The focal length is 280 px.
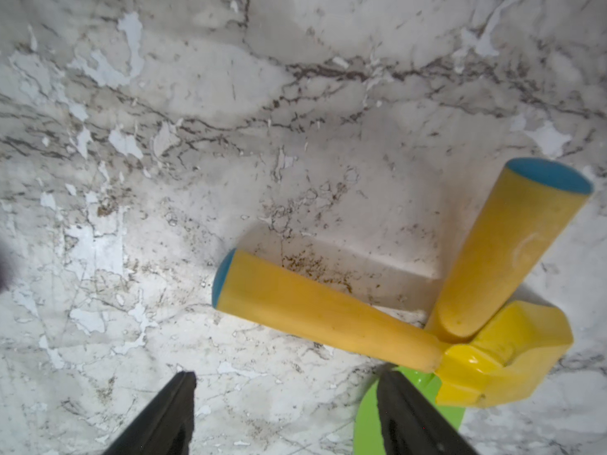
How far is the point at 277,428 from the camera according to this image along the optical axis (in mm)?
169

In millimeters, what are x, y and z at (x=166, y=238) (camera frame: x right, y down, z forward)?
(-61, 4, 118)

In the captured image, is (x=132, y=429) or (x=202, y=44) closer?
(x=132, y=429)

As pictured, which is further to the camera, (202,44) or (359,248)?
(359,248)

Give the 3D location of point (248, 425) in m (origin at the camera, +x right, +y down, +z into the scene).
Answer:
(-0.034, 0.112, 0.164)

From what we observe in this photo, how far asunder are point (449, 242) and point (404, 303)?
0.121 feet

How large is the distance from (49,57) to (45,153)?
1.25 inches

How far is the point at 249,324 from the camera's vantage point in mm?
140

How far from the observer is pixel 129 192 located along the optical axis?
0.357 ft

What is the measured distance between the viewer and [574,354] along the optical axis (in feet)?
0.618

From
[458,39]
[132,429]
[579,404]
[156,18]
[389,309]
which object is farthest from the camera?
[579,404]

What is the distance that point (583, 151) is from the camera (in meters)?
0.140

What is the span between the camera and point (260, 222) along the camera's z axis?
0.123m

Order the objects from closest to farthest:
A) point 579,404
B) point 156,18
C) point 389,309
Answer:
point 156,18 < point 389,309 < point 579,404

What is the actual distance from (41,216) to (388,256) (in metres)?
0.154

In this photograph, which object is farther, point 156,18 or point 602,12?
point 602,12

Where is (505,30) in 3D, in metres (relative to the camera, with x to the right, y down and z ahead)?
(0.077, -0.070, 0.115)

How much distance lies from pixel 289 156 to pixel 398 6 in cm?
6.3

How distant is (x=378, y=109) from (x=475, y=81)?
0.133ft

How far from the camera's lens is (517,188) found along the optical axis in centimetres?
10.3

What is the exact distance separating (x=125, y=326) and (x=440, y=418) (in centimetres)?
13.4

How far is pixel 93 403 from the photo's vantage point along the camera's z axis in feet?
0.459

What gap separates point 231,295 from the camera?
10.4cm
